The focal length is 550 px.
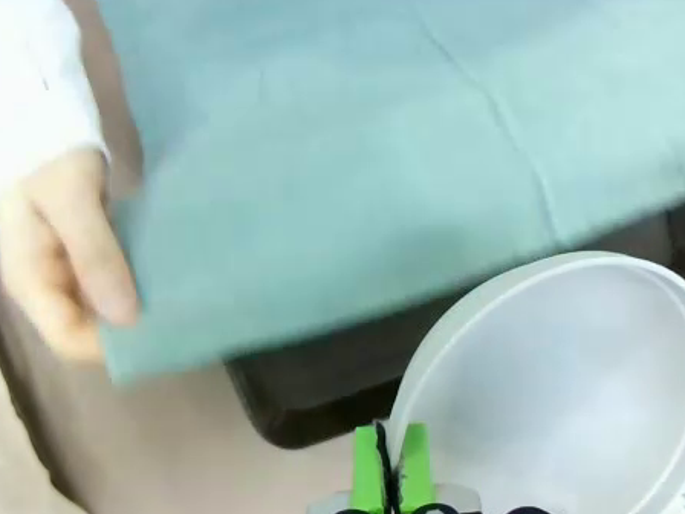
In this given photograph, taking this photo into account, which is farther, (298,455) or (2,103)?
(298,455)

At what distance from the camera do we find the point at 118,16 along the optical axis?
33.0 centimetres

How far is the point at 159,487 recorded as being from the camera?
0.41 metres

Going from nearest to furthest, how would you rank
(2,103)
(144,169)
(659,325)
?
(659,325) < (2,103) < (144,169)

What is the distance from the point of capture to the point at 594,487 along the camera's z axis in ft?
0.55

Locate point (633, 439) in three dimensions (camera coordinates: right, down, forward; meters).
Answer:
(0.100, 0.063, 0.165)

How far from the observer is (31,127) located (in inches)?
8.94

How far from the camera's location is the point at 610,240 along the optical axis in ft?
1.40

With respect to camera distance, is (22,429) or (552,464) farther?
(22,429)

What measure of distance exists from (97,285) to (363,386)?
0.771 ft

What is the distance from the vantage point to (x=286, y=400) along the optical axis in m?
0.41

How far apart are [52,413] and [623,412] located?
39.4cm

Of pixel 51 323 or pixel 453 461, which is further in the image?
pixel 51 323

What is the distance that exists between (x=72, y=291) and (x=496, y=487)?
201 mm

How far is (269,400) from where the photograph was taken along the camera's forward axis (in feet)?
1.32

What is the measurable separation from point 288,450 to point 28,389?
210mm

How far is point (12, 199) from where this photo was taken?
0.23 meters

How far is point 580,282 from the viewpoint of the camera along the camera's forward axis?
0.484 feet

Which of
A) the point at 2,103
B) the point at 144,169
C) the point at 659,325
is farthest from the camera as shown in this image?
the point at 144,169

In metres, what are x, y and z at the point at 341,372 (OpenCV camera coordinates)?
(-0.001, 0.086, 0.408)

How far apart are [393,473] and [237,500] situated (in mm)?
346

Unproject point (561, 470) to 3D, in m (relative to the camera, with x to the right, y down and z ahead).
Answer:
(0.075, 0.072, 0.169)

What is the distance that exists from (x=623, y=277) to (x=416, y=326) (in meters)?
0.27
